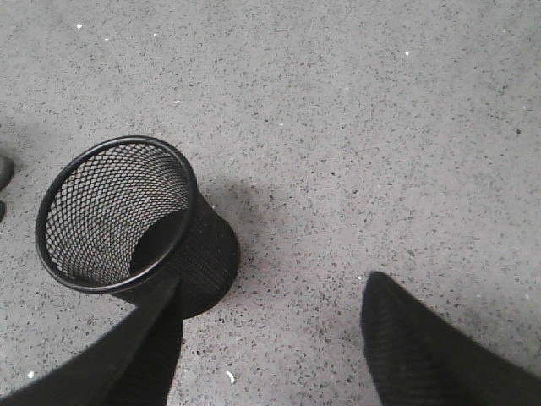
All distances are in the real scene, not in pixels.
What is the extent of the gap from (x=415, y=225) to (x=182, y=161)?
0.523 feet

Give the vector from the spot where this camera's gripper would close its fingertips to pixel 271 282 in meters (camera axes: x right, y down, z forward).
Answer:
(-0.002, 0.028, 0.161)

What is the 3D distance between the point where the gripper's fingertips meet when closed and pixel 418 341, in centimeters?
4.7

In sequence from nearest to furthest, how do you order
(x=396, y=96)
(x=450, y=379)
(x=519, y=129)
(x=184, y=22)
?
(x=450, y=379) < (x=519, y=129) < (x=396, y=96) < (x=184, y=22)

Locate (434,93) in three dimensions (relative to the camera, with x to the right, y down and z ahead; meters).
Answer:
(0.125, -0.078, 0.323)

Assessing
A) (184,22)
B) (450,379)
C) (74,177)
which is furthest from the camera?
(184,22)

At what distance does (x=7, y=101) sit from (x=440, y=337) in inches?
18.10

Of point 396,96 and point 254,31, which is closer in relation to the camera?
point 396,96

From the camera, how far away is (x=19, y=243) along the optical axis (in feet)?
1.084

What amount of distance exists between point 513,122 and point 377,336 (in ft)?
0.851

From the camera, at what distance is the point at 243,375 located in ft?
0.835

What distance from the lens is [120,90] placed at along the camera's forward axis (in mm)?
388

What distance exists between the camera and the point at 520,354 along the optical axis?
233 millimetres

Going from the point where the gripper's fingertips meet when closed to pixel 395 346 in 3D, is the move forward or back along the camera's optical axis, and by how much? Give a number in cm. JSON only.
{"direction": "back", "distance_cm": 2.7}

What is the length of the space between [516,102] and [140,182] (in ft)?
0.893

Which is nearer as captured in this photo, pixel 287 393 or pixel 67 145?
pixel 287 393

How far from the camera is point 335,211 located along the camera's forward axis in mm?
293

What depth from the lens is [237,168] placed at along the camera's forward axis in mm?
325

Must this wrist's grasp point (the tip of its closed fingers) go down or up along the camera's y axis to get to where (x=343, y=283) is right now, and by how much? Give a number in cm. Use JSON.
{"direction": "down", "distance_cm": 2.6}

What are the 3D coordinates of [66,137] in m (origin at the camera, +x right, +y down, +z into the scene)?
(-0.186, -0.051, 0.374)

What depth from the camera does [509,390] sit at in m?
0.062

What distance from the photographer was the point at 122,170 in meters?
0.253

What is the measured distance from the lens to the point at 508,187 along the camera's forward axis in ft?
0.912

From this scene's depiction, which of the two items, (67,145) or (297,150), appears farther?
(67,145)

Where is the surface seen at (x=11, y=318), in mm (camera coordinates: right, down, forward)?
(-190, 90, 302)

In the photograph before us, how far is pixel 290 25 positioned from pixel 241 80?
7.4 centimetres

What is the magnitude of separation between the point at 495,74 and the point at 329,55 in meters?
0.132
